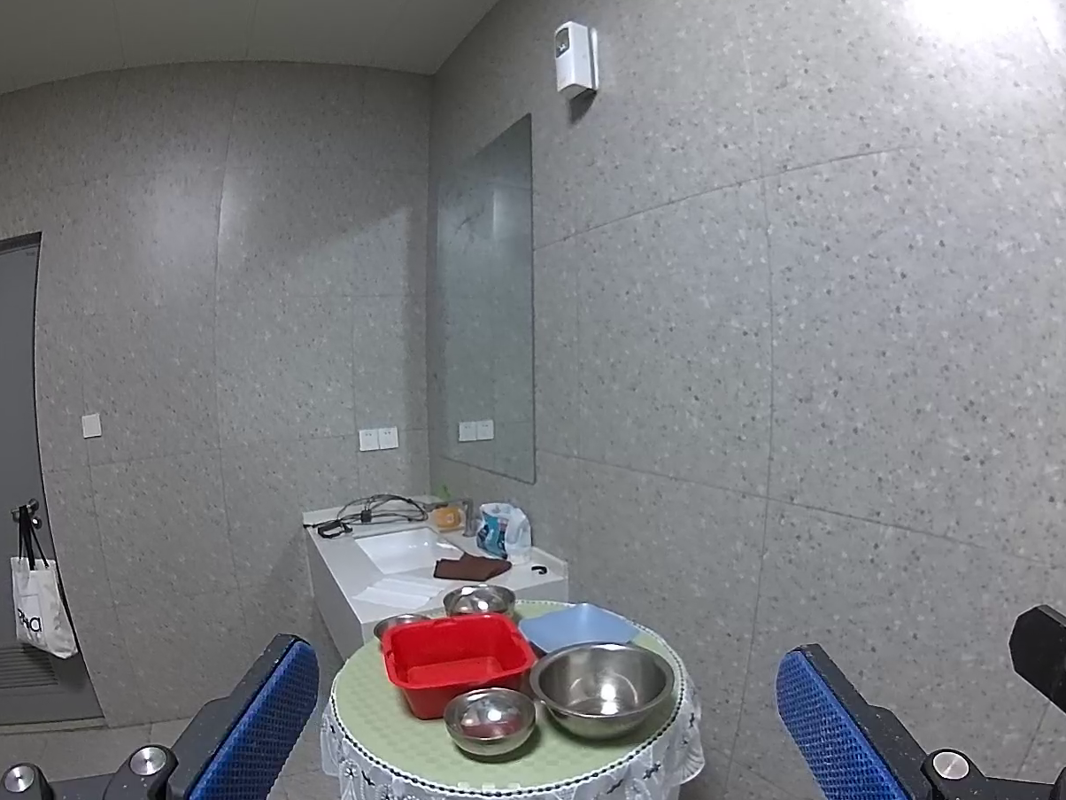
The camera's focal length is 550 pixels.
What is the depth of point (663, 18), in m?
0.879
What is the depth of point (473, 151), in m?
1.861
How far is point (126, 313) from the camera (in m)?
1.786
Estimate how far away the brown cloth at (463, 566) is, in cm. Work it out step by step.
Physical size ≈ 23.4 cm
Endpoints: (435, 564), (507, 570)
Size in pixels = √((507 − 435)² + (570 − 564)²) = 72 px
Depth = focal length × physical size ÷ size in pixels = 550 × 23.4 ÷ 72 = 178.8 cm
